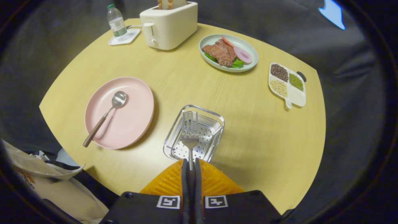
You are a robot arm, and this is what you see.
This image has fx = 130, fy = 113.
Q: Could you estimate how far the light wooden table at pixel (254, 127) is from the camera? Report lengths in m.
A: 0.309
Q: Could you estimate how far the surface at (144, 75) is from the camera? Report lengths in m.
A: 0.359
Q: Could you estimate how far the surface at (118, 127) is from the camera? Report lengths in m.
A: 0.287
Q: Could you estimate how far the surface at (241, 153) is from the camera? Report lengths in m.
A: 0.284
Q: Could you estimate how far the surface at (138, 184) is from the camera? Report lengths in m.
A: 0.242
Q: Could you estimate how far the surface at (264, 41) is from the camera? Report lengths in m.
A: 0.513
